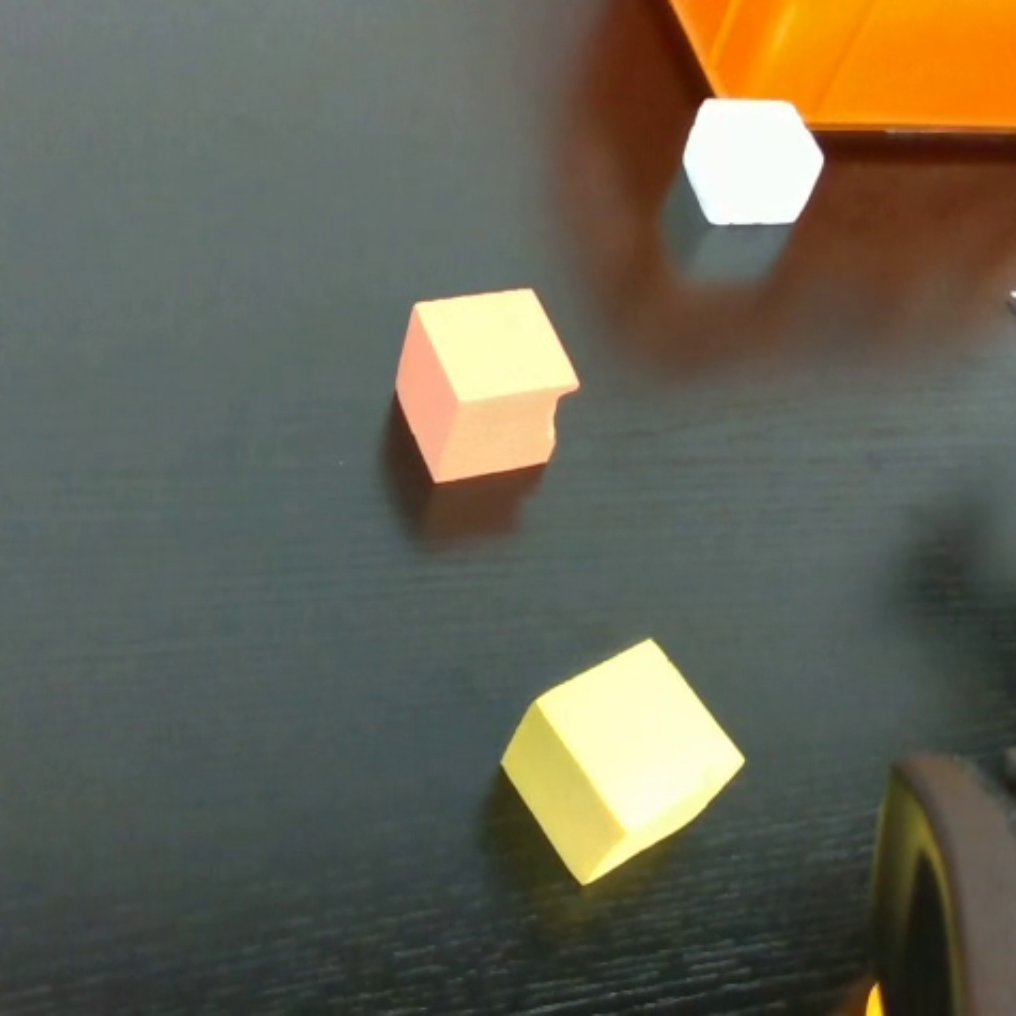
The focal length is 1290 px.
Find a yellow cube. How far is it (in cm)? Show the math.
Pixel: (619, 753)
Endpoints: (534, 813), (699, 702)
Size in pixels = √((699 − 534)² + (813 − 702)²) = 199 px
Real size ≈ 4.9 cm
Depth = focal length × real size / size in pixels = 1290 × 4.9 / 199 = 31.8 cm
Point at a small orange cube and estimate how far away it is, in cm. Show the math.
Pixel: (484, 373)
Endpoints: (470, 295), (503, 470)
Size in pixels = √((503 − 470)² + (470 − 295)²) = 178 px
Real size ≈ 5.1 cm
Depth = focal length × real size / size in pixels = 1290 × 5.1 / 178 = 37.0 cm
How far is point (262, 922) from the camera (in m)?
0.292
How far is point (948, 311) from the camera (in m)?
0.468
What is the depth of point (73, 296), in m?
0.390
